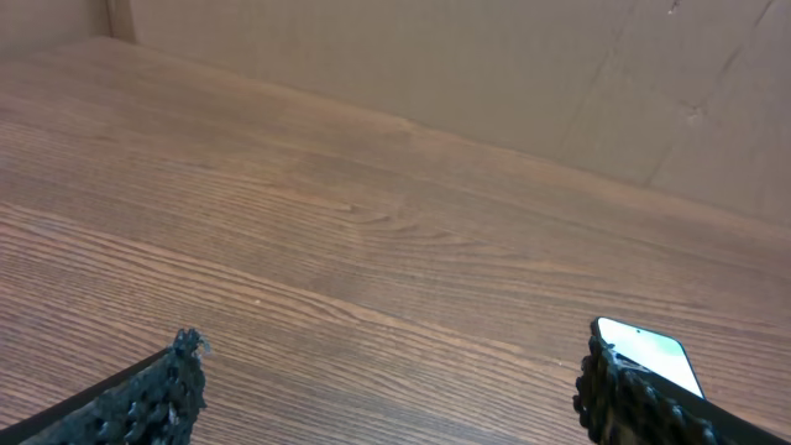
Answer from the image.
Measured left/right from the fingertips, the phone near <651, 350> sits 21cm right.
Moving straight along its axis, the tool tip reaches the level of the phone near <651, 350> after 18cm.
